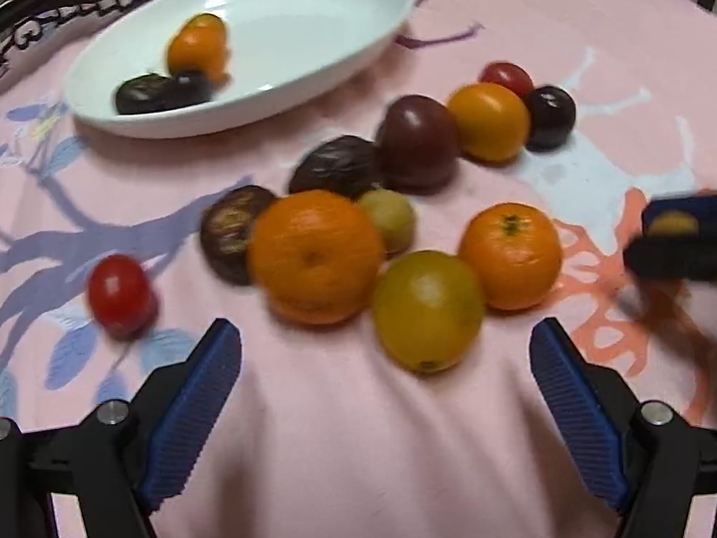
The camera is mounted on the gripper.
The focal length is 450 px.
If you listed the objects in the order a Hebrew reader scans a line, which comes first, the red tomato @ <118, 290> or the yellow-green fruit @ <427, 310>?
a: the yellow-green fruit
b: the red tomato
a

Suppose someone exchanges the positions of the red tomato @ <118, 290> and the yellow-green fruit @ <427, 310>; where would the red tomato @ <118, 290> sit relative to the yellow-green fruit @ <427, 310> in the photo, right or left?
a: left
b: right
b

